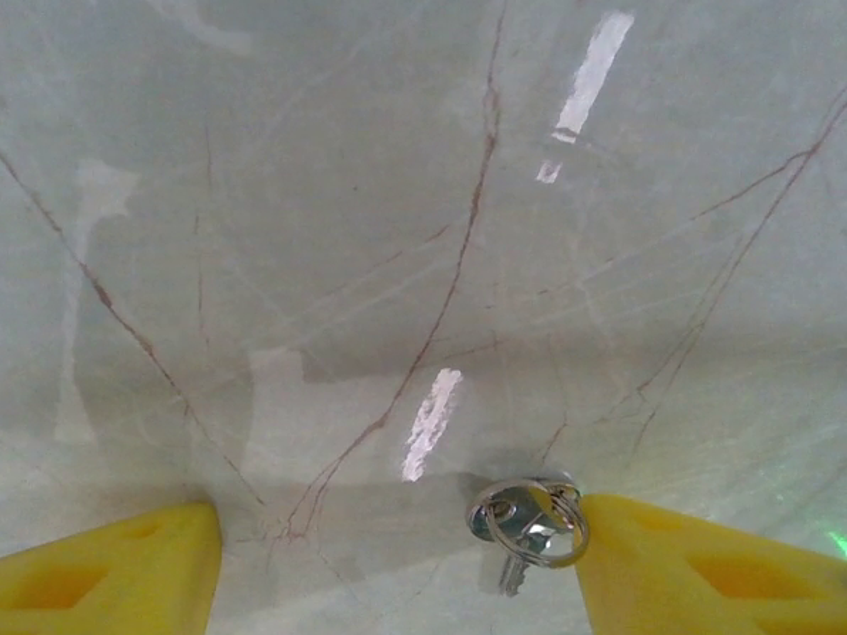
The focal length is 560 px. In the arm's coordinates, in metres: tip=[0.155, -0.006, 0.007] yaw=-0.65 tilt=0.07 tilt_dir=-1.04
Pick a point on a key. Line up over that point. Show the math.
Key: at (527, 524)
Where the gripper would land: (393, 515)
Error right in the image ≈ 0.022 m
Error up in the image ≈ -0.001 m
Image right, in the arm's axes = (cos(yaw), sin(yaw)) = (cos(-0.65), sin(-0.65)) = (0.796, -0.605)
Image up, in the arm's axes = (-sin(yaw), cos(yaw)) = (0.605, 0.796)
Move = error right × image right + error up × image up = 0.022 × (0.796, -0.605) + (-0.001) × (0.605, 0.796) = (0.017, -0.014) m
Target = tip + move = (0.155, -0.006) + (0.017, -0.014) = (0.172, -0.020) m
Length of the move = √(0.017² + (-0.014)²) = 0.022 m
Lined up before the move (within 0.02 m)? 0.022 ≥ 0.02, so no
